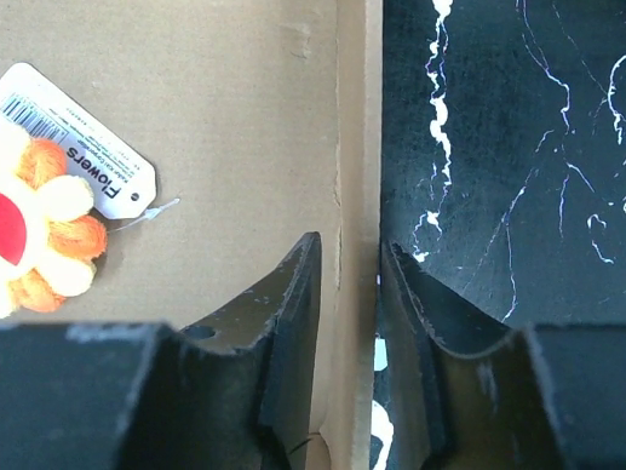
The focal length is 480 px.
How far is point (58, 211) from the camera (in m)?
0.162
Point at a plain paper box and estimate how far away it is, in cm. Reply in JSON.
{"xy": [208, 18], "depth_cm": 18.9}
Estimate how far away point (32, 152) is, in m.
0.163
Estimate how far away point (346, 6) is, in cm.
17.0
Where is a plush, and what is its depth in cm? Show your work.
Position in the image: (33, 240)
Opposite edges: (34, 139), (34, 310)
Apparent size = 310 - 139 = 171 px
True size: about 6.2 cm
Depth = focal length * true size / apparent size = 480 * 6.2 / 171 = 17.4 cm
